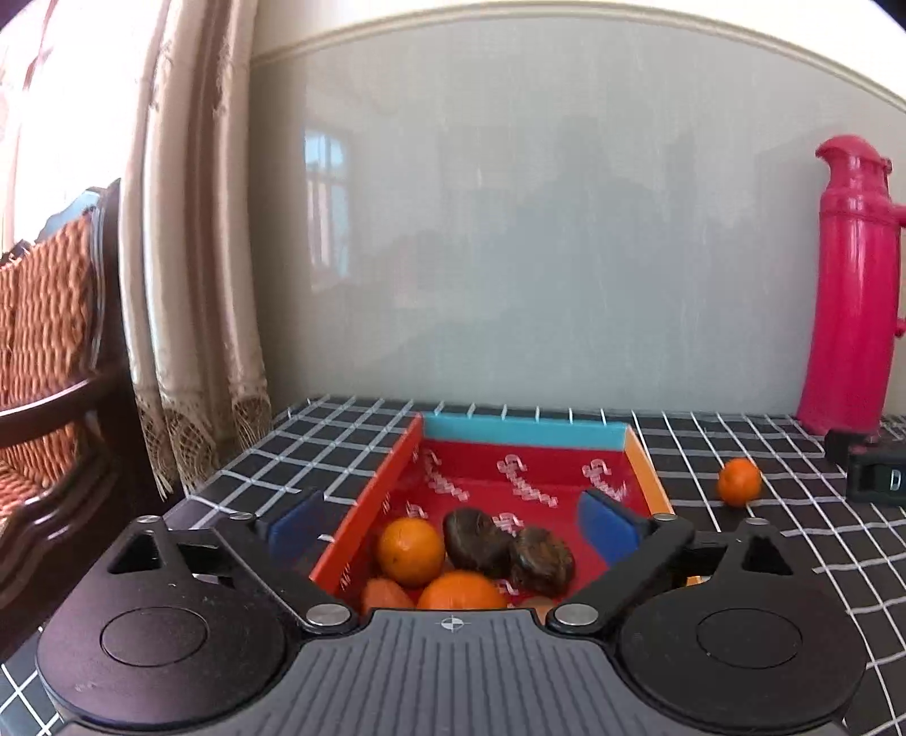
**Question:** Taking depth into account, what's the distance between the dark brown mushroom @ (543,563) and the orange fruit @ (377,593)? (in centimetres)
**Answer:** 8.9

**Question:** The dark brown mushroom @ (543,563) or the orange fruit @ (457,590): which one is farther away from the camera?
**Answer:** dark brown mushroom

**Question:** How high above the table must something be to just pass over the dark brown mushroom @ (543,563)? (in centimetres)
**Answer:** 3.6

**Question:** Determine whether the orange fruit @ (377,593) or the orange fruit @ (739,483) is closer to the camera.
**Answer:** orange fruit @ (377,593)

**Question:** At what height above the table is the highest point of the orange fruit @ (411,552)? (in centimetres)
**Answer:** 4.0

